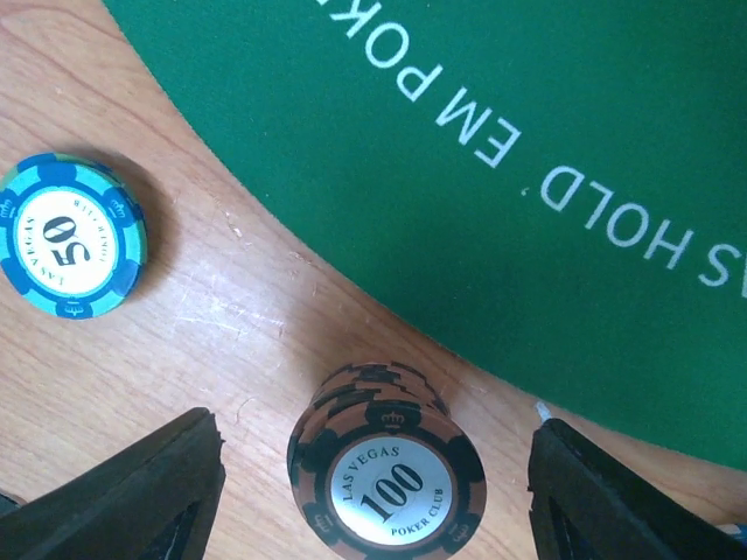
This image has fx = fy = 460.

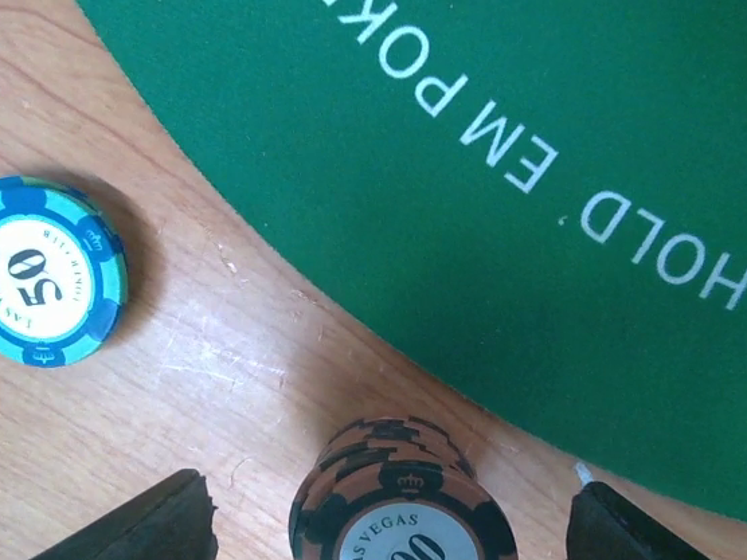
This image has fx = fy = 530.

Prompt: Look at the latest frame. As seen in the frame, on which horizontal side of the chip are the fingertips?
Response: right

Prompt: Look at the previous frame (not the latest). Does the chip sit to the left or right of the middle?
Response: left

